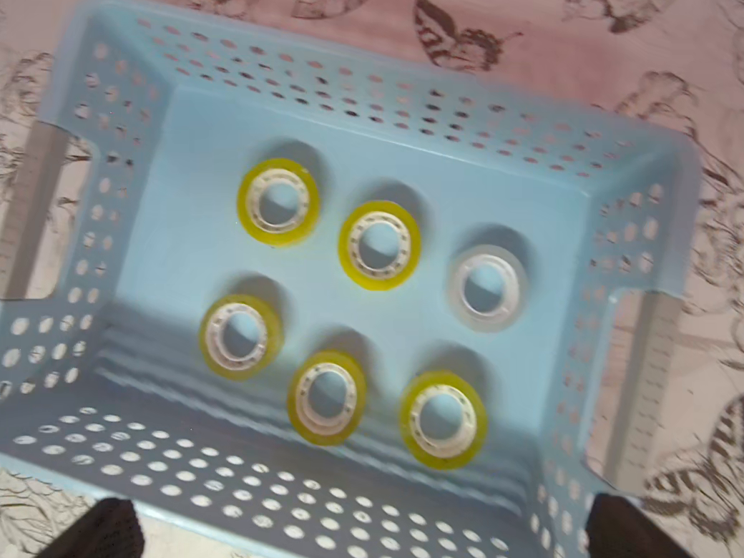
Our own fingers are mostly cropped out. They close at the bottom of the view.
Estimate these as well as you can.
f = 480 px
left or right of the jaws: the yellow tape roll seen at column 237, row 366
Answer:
left
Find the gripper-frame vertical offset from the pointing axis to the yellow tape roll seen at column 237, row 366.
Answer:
The TCP, moving up or down in the gripper frame to center on the yellow tape roll seen at column 237, row 366, needs to go 9.3 cm down.
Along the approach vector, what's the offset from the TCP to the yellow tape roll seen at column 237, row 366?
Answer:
The yellow tape roll seen at column 237, row 366 is 16.2 cm ahead.
